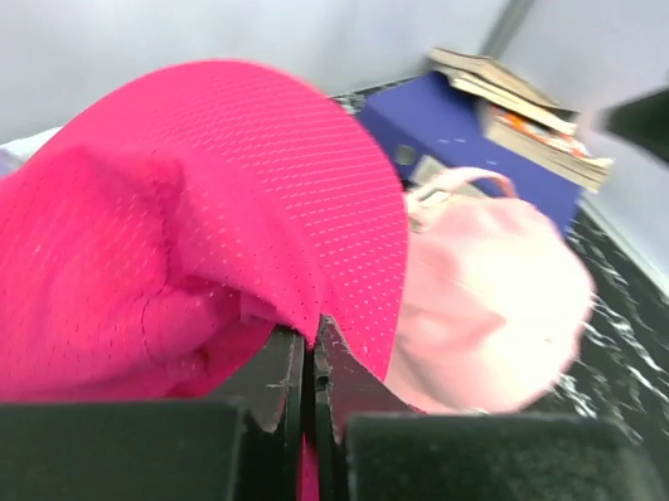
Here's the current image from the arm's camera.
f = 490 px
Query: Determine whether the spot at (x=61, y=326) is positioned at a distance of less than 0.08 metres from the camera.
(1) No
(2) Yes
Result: 1
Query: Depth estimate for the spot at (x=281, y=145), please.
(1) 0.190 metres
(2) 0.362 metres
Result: 1
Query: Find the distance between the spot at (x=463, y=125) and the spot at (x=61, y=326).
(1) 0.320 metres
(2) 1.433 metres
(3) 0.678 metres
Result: 3
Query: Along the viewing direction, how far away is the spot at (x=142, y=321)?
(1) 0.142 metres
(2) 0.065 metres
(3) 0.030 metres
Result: 1
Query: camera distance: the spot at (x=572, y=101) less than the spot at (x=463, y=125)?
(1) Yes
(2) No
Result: 2
